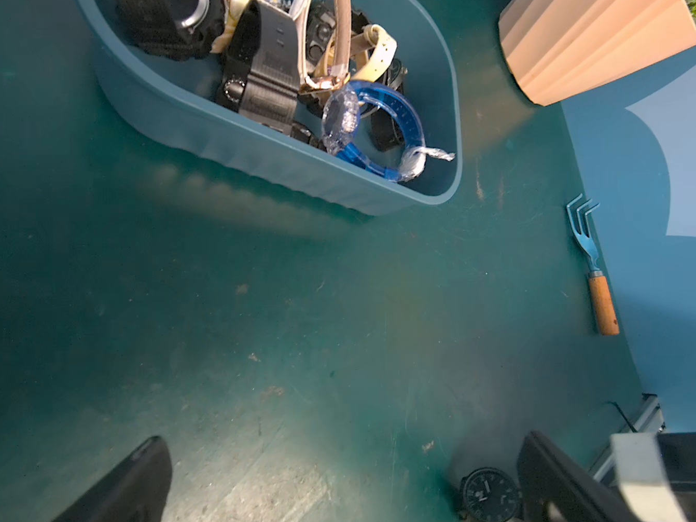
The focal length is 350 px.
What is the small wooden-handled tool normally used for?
Loosening soil when gardening.
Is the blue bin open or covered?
The blue bin is open, with no lid on it.
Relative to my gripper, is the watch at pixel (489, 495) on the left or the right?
Right, as far as I can tell.
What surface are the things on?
They are on a worn, dark green surface with scuffs and marks.
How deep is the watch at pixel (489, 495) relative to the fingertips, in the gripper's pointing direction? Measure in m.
0.089 m in the pointing direction.
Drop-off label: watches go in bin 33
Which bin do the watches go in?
Bin 33.
